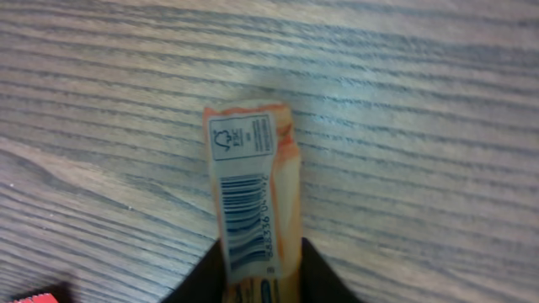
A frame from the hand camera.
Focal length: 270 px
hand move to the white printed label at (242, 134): Left 0.6 cm; up 4.6 cm; back 0.6 cm
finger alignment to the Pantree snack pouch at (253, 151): Left 0.3 cm; up 4.2 cm
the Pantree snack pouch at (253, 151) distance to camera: 7.1 cm
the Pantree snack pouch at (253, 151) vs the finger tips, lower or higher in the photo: Higher
